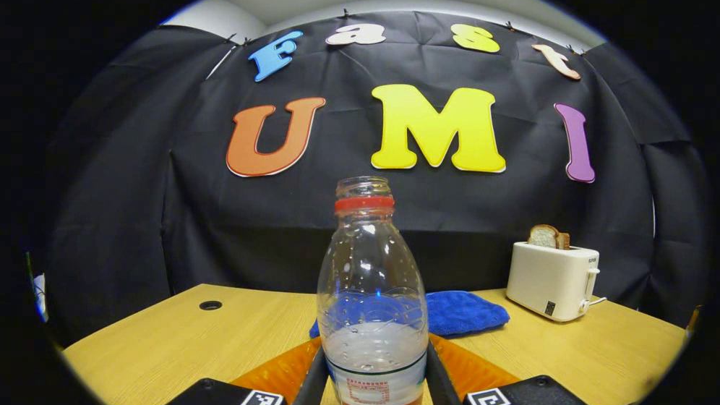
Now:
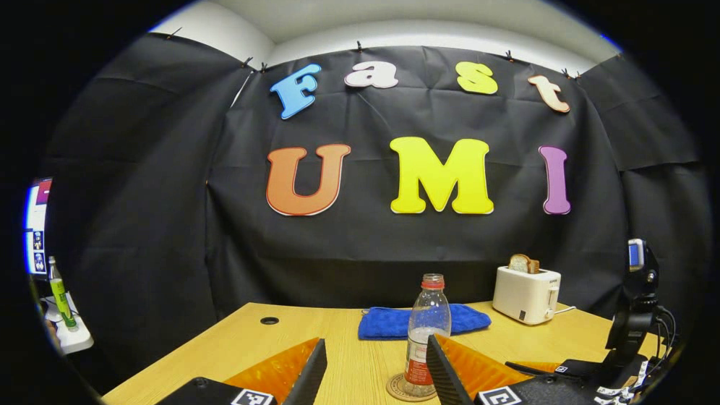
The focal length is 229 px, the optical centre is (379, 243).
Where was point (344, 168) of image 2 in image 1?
[316, 121]
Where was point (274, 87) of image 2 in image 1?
[252, 55]
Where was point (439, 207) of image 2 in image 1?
[434, 162]
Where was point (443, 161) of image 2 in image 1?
[439, 109]
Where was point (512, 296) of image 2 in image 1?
[536, 282]
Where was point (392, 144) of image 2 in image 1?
[375, 91]
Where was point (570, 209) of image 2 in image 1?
[594, 177]
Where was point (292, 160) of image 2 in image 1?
[258, 118]
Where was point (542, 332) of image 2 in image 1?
[575, 332]
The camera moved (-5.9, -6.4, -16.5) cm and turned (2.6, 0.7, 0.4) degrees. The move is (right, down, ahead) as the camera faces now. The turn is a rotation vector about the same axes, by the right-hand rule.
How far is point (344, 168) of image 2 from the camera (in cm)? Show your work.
In image 1: (316, 121)
Lens distortion: too large to triangulate
Depth by eye ≈ 66.0 cm
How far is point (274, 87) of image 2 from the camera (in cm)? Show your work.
In image 1: (252, 55)
Lens distortion: too large to triangulate
Depth by eye ≈ 65.2 cm
